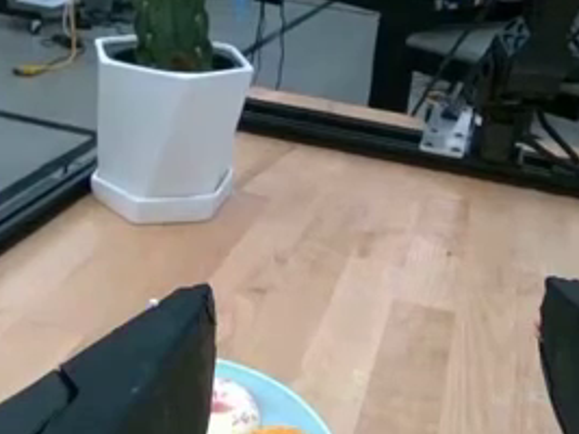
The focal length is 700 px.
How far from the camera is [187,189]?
24.34 inches

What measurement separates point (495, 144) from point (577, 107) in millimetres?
252

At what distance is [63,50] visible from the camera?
3.870m

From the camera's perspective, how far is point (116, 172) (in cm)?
61.5

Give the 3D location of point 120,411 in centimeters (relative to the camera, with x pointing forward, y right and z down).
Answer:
(6.8, -1.6, 1.8)

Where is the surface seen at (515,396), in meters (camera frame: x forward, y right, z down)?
(0.462, 0.147, 0.116)

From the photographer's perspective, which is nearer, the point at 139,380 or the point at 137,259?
the point at 139,380

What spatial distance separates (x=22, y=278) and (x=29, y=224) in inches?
2.76

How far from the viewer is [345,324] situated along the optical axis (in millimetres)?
517

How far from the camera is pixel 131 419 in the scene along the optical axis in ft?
0.231

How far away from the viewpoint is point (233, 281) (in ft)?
1.817

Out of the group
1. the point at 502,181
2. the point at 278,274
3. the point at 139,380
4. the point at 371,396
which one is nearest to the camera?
the point at 139,380

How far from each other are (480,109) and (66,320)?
1.639 feet

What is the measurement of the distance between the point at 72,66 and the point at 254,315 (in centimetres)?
346.7

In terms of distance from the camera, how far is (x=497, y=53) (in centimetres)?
73.6

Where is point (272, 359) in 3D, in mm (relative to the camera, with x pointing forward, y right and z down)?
(474, -11, 94)

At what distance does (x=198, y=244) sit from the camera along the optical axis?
60.1 cm

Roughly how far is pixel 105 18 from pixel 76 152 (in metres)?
2.084

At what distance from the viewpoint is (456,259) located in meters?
0.617

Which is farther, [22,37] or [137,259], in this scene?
[22,37]

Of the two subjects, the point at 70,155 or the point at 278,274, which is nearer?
the point at 278,274

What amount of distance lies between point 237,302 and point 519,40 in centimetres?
40.6

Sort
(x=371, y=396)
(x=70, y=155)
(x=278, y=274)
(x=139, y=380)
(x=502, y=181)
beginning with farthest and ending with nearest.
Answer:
1. (x=70, y=155)
2. (x=502, y=181)
3. (x=278, y=274)
4. (x=371, y=396)
5. (x=139, y=380)
